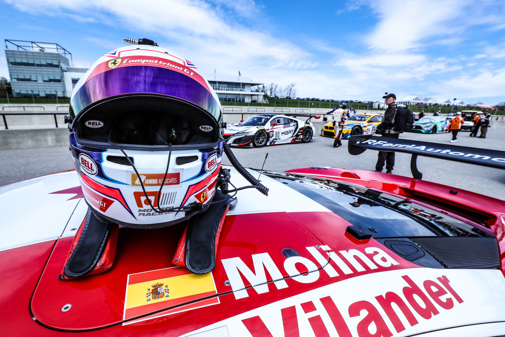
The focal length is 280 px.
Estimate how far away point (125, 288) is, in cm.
40.6
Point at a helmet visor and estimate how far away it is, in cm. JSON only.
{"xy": [144, 85], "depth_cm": 44.7}
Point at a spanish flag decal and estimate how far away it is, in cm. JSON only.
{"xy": [167, 292], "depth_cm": 40.8}
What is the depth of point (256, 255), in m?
0.486
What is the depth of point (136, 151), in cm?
43.0
